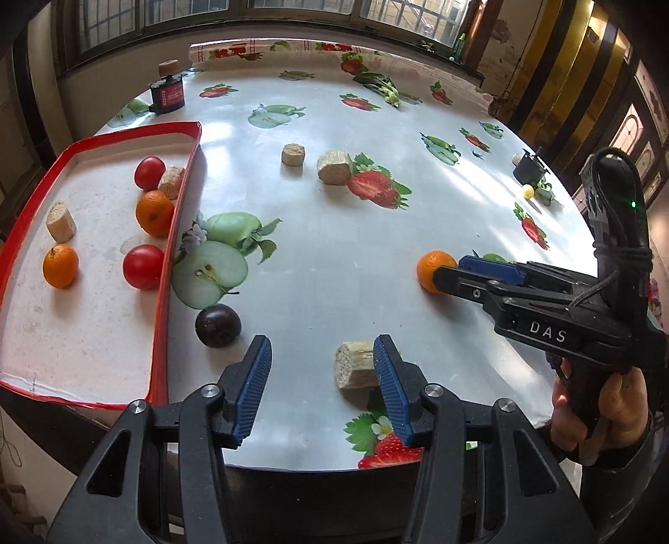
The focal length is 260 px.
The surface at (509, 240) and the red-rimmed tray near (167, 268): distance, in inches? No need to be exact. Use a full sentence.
From the surface at (509, 240) to the red-rimmed tray near (167, 268) it is 14 in.

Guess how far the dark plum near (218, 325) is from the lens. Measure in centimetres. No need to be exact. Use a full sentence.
The dark plum near (218, 325) has a depth from the camera of 14 cm.

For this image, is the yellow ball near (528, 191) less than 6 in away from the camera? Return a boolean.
False

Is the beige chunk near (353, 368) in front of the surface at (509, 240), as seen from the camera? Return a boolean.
True

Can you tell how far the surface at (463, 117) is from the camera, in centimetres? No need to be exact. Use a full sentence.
Seen from the camera, the surface at (463, 117) lies at a depth of 52 cm.

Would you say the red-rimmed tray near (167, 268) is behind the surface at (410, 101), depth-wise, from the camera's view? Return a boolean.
False

